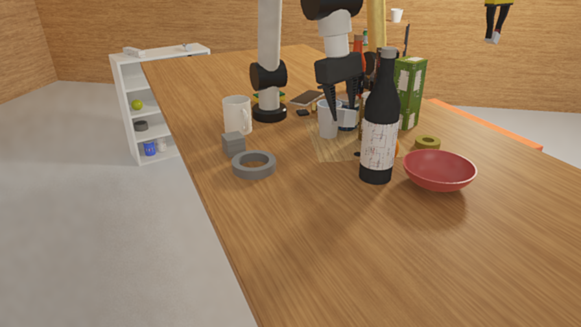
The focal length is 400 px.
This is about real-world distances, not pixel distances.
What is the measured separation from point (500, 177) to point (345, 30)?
51.7cm

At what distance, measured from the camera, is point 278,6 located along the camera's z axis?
1062 millimetres

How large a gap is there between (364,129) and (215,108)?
0.634 m

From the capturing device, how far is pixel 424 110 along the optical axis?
1.309 metres

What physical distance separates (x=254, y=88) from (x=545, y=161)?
81.4 cm

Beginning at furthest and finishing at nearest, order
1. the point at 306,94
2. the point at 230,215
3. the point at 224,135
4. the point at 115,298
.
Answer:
1. the point at 115,298
2. the point at 306,94
3. the point at 224,135
4. the point at 230,215

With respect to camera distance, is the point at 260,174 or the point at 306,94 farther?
the point at 306,94

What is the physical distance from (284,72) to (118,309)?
48.52 inches

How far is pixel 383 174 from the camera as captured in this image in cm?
89.6

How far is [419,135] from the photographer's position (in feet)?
3.585

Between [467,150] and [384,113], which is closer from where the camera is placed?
[384,113]

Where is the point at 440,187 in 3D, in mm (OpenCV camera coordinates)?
(317, 50, 834)

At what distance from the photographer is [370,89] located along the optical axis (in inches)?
53.26

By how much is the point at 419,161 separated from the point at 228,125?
532 mm

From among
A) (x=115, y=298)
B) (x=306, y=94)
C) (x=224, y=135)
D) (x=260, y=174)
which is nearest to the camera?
(x=260, y=174)

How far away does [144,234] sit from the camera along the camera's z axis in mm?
2092

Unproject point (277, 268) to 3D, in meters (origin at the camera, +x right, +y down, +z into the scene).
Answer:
(-0.022, 0.179, 0.677)

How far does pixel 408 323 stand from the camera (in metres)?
0.577

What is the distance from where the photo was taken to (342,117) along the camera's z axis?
82.4 cm

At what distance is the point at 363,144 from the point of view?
0.887 m

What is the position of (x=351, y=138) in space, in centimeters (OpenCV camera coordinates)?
(17.2, -7.1, 112.4)

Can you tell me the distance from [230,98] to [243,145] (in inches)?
7.96
